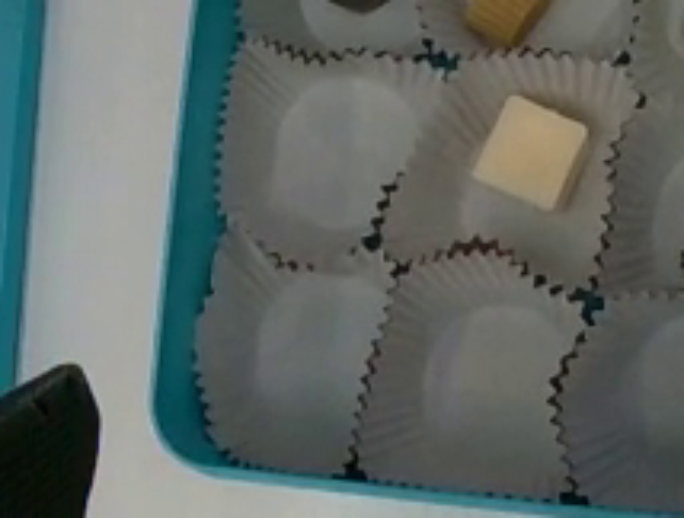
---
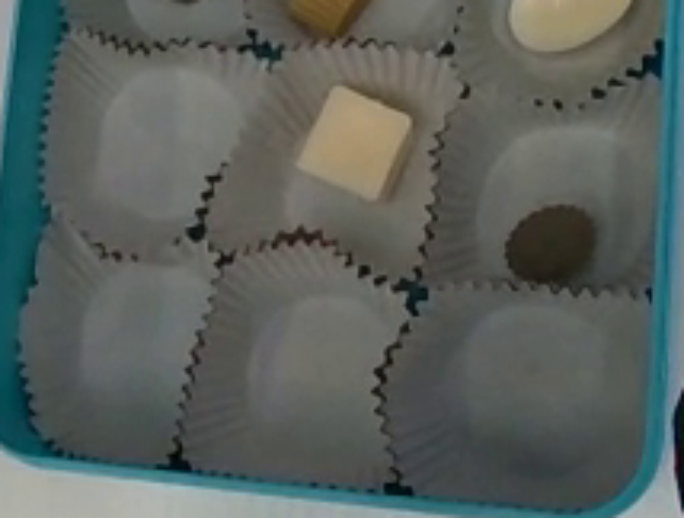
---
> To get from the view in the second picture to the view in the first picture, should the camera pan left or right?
left
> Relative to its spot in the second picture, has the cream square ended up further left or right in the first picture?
right
